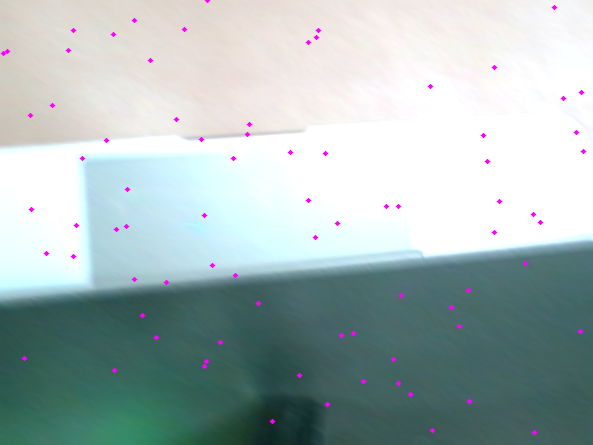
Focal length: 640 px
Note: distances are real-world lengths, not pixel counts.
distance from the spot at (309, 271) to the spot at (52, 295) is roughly 6.5 centimeters
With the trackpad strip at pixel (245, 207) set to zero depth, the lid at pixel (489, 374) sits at -6.8 centimeters.
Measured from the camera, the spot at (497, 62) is 28.3 centimeters away.
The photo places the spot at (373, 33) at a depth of 27.5 centimeters.
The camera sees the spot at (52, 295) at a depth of 16.2 centimeters.
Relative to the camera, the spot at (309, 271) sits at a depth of 16.7 centimeters.
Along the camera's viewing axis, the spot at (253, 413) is 18.6 centimeters out.
